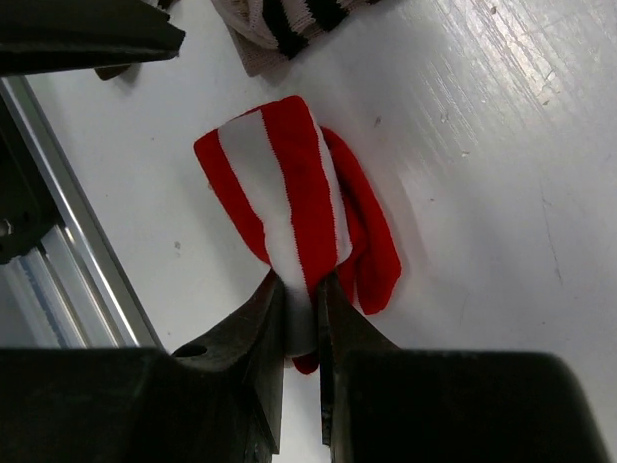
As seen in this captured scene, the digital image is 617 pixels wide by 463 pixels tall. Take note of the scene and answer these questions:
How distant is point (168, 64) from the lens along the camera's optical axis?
0.187 metres

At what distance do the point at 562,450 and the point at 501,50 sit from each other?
130 mm

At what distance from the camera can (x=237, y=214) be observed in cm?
13.5

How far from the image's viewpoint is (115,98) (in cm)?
20.7

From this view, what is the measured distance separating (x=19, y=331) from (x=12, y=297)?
25 mm

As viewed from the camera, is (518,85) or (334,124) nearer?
(518,85)

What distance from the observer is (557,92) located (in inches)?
4.72

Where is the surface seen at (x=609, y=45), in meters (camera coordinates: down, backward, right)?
(-0.055, -0.112, 0.089)

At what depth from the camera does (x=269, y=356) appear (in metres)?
0.069

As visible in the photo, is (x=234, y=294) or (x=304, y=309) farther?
(x=234, y=294)

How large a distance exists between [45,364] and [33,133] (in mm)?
256

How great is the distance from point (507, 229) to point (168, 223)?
157 mm

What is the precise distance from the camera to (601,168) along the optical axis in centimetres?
11.8

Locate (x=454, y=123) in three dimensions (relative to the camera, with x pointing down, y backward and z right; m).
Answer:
(-0.038, -0.135, 0.051)

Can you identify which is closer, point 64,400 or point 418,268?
point 64,400

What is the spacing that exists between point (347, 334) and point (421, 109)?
0.302 feet

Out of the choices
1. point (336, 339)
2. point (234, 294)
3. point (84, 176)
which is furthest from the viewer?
point (84, 176)

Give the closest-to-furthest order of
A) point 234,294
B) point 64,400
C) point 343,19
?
point 64,400, point 343,19, point 234,294

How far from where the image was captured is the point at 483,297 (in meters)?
0.140

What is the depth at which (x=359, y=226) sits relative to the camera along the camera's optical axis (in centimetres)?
13.9

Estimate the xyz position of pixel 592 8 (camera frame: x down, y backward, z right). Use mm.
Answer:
(-66, -113, 84)

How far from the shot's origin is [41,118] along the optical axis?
0.778 ft

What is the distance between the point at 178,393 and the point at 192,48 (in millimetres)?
179
